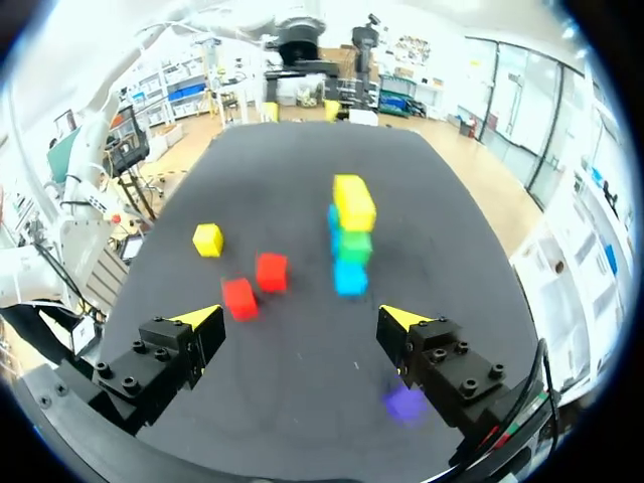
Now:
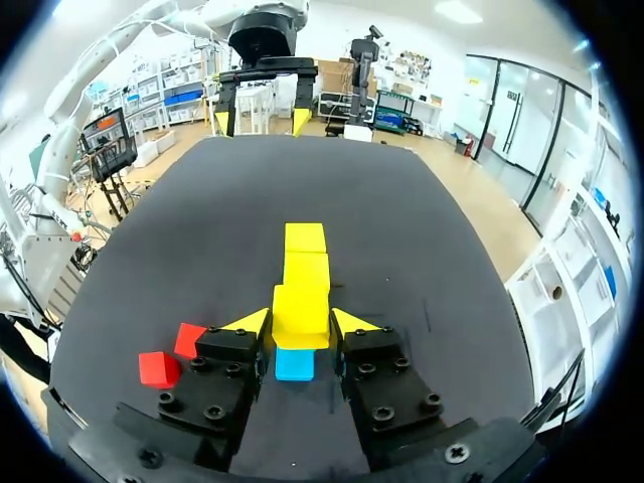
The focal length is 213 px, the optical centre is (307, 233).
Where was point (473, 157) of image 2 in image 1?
[477, 138]
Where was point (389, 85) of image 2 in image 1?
[391, 69]
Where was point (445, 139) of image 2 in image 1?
[449, 121]
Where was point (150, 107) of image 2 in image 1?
[155, 103]
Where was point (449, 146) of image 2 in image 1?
[453, 128]
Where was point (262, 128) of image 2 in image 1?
[269, 116]
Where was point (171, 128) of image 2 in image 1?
[177, 122]
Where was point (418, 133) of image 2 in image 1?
[421, 115]
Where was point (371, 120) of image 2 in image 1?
[375, 104]
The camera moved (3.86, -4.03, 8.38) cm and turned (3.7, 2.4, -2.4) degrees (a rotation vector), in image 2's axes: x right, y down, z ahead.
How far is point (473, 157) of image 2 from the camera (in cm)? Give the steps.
Same point in image 1: (477, 138)
Lens distortion: too large to triangulate
Depth: about 322.6 cm
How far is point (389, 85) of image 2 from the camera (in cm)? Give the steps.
Same point in image 1: (391, 69)
Lens distortion: too large to triangulate
Depth: about 328.7 cm
